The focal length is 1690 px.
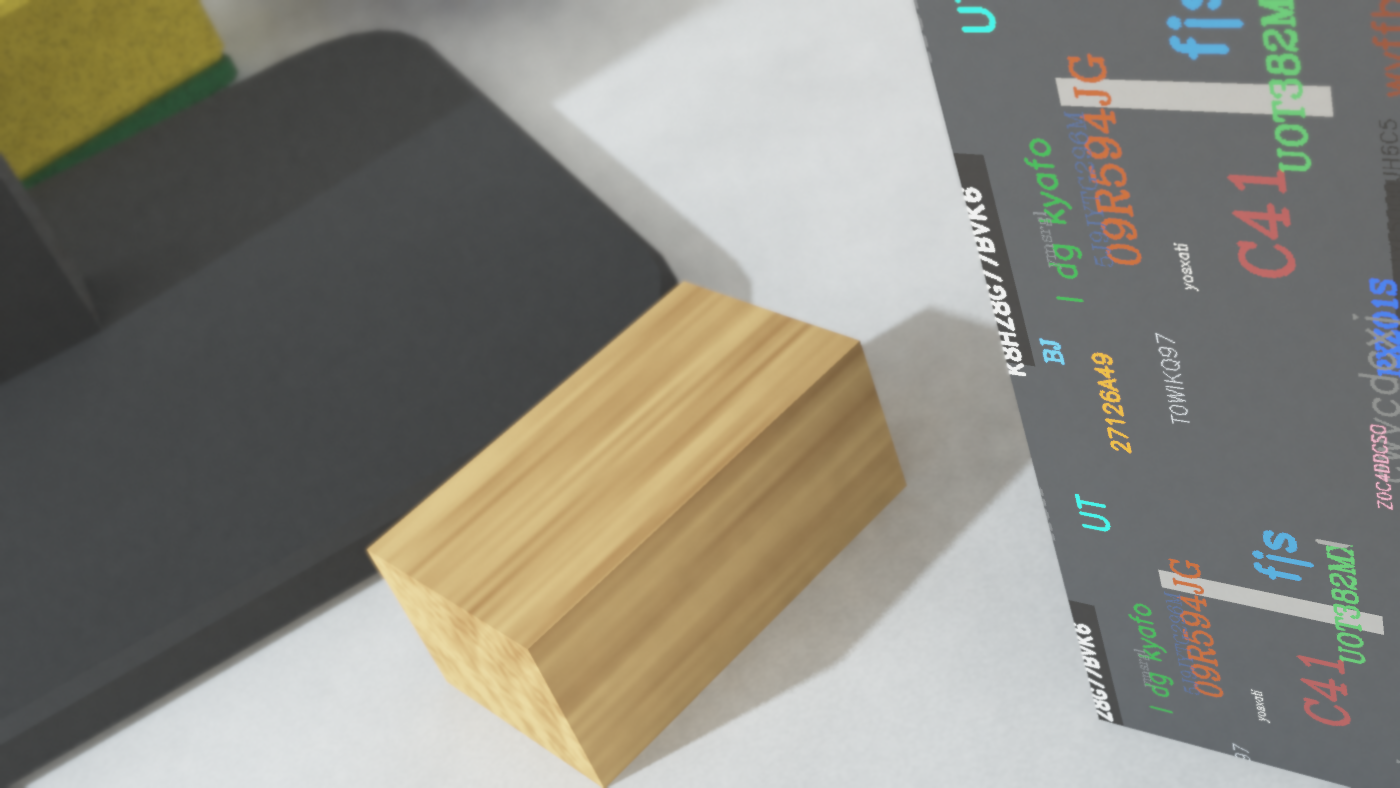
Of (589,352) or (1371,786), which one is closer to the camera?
(1371,786)

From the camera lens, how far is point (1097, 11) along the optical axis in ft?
0.393

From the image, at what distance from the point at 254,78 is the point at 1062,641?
0.793 feet

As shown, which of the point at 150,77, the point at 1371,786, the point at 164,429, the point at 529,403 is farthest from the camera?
the point at 150,77

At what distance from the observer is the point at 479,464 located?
0.678ft

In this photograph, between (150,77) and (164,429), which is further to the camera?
(150,77)

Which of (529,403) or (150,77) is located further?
(150,77)

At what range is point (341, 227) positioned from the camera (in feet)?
0.978

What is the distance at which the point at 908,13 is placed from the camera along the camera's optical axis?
0.315 metres

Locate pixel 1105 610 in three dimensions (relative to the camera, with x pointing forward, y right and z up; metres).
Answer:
(0.165, 0.040, -0.021)

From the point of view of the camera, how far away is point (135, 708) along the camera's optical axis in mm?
227

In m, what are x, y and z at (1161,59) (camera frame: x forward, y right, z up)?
(0.119, 0.033, 0.024)

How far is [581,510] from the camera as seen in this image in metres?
0.194

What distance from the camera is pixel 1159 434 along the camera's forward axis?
5.70 inches

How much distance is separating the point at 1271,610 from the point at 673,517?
2.58 inches

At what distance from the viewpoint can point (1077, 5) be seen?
0.120m

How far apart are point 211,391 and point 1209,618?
0.169 m

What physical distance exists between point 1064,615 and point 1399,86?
93 mm

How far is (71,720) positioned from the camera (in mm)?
223

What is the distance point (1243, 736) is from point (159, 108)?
0.297 metres

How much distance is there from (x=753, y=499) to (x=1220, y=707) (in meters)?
0.058

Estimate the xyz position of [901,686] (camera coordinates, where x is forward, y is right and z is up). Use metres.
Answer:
(0.191, 0.023, -0.033)

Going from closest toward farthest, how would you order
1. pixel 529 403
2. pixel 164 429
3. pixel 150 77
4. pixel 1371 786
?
pixel 1371 786 < pixel 529 403 < pixel 164 429 < pixel 150 77
